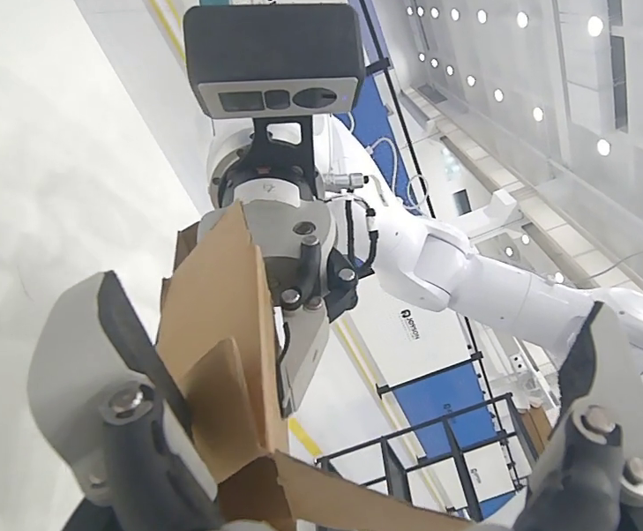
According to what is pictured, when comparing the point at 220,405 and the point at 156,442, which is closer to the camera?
the point at 156,442

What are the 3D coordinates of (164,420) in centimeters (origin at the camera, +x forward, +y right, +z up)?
(8.1, -2.9, -2.9)

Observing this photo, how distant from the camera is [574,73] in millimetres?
4704

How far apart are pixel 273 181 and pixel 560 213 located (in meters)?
6.49

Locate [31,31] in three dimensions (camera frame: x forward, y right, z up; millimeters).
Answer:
(434, -282, 228)

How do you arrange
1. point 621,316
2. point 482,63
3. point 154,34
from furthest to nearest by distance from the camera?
1. point 482,63
2. point 154,34
3. point 621,316

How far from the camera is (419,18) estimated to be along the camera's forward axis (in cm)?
654.7

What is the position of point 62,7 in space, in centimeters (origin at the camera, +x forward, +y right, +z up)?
(49.7, -29.0, 28.8)

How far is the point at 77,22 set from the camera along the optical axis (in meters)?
0.52

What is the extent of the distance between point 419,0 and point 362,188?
747.5cm

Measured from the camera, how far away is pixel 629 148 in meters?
4.31

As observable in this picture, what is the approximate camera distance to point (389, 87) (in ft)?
9.45

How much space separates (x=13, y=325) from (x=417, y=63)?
297.10 inches

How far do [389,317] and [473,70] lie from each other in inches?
194.23

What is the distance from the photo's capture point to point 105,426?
7.8 cm

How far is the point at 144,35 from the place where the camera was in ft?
7.60

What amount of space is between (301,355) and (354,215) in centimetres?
15.1

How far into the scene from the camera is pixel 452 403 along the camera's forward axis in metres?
3.85

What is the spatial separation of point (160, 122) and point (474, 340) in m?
3.01

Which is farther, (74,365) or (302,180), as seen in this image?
(302,180)

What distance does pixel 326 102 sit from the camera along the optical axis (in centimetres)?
18.4

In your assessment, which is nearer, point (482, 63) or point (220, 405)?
point (220, 405)

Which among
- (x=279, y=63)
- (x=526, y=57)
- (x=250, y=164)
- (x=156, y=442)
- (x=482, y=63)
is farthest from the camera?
(x=482, y=63)
